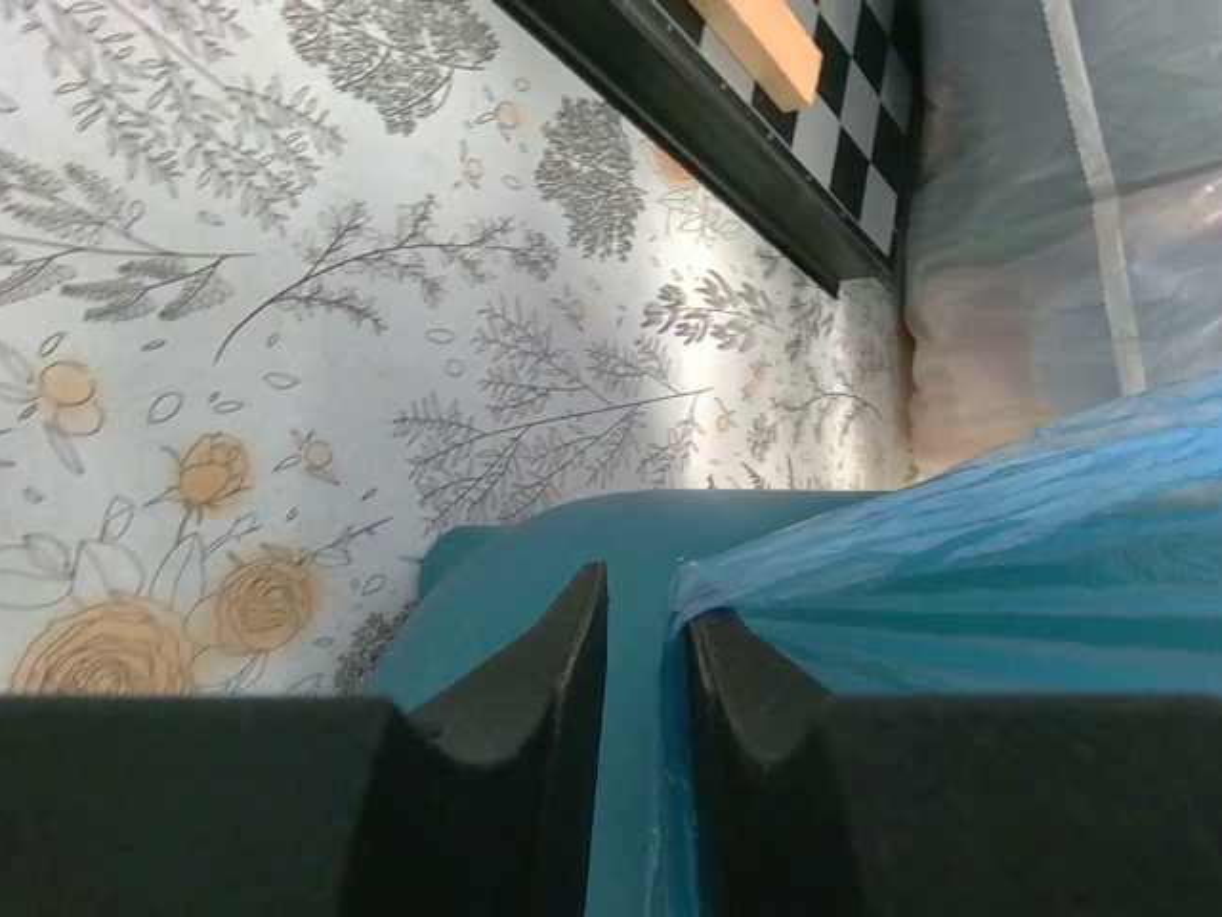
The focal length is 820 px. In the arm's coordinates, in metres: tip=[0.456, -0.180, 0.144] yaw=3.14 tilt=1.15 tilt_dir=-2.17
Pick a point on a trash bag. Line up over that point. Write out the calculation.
Trash bag: pixel (942, 583)
Where the gripper would land: (287, 525)
Error right in the picture ≈ 0.046 m
Error up in the picture ≈ -0.005 m
Picture right, in the arm's axes = (cos(yaw), sin(yaw)) = (cos(3.14), sin(3.14)) = (-1.000, 0.002)
Picture up, in the arm's axes = (-sin(yaw), cos(yaw)) = (-0.002, -1.000)
Move = error right · picture right + error up · picture up = 0.046 · (-1.000, 0.002) + (-0.005) · (-0.002, -1.000) = (-0.046, 0.005) m
Target = tip + move = (0.456, -0.180) + (-0.046, 0.005) = (0.410, -0.175) m
Length of the move = √((-0.046)² + 0.005²) = 0.046 m
Already lined up (within 0.02 m)? 0.046 ≥ 0.02, so no
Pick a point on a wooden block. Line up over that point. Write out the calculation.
Wooden block: pixel (779, 71)
Where the gripper would land: (287, 525)
Error right in the picture ≈ 0.171 m
Error up in the picture ≈ 0.171 m
Picture right, in the arm's axes = (cos(yaw), sin(yaw)) = (cos(3.14), sin(3.14)) = (-1.000, 0.002)
Picture up, in the arm's axes = (-sin(yaw), cos(yaw)) = (-0.002, -1.000)
Move = error right · picture right + error up · picture up = 0.171 · (-1.000, 0.002) + 0.171 · (-0.002, -1.000) = (-0.171, -0.171) m
Target = tip + move = (0.456, -0.180) + (-0.171, -0.171) = (0.285, -0.351) m
Length of the move = √((-0.171)² + (-0.171)²) = 0.242 m
Already lined up (within 0.02 m)? 0.242 ≥ 0.02, so no
